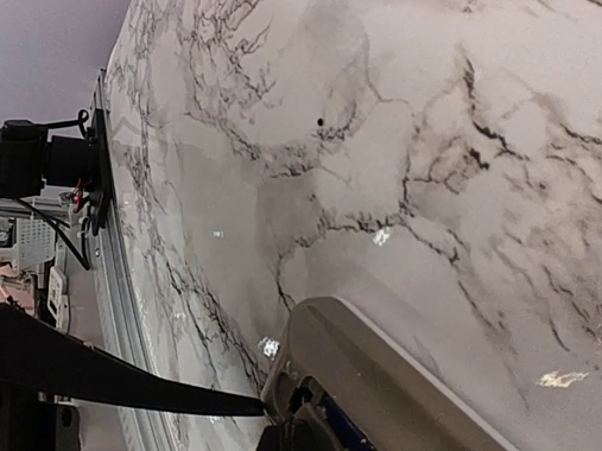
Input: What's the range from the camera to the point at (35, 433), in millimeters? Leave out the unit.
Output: 105
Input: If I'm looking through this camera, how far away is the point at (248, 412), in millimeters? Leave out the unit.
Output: 104
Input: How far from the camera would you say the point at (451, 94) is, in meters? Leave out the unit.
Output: 0.097
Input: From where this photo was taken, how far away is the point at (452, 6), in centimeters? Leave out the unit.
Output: 9.6
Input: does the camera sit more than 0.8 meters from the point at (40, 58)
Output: no
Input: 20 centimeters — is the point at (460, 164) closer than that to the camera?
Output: yes
